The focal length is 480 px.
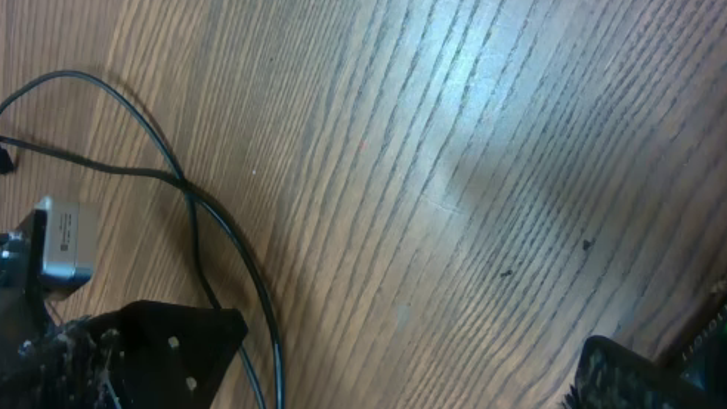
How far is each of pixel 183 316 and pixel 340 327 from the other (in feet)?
0.295

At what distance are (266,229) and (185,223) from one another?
0.217 feet

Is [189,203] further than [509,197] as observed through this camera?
Yes

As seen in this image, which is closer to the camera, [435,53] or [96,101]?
[435,53]

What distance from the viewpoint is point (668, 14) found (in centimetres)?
19.0

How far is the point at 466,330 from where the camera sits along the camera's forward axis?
0.253m

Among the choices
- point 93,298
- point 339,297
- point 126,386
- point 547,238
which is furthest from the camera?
point 93,298

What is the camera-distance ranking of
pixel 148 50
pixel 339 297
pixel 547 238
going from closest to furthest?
pixel 547 238
pixel 339 297
pixel 148 50

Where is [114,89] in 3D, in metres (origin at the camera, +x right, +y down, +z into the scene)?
(-0.173, -0.080, 0.322)

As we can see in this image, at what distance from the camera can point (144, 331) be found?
0.214 m

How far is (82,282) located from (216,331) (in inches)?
2.85

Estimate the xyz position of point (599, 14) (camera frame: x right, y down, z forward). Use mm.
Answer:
(98, -80, 199)

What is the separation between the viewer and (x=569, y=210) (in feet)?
0.723

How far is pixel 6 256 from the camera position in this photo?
0.214 metres

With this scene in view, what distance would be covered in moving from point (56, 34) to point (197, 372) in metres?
0.272

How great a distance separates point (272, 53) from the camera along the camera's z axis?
266 millimetres

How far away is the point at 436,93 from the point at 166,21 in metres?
0.181

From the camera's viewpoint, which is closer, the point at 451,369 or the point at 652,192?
the point at 652,192

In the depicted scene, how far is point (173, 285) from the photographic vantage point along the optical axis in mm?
335

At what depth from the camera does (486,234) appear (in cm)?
23.8

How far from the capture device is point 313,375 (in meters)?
0.300

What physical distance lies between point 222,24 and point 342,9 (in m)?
0.079

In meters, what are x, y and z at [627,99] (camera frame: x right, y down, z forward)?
(0.110, -0.044, 0.202)
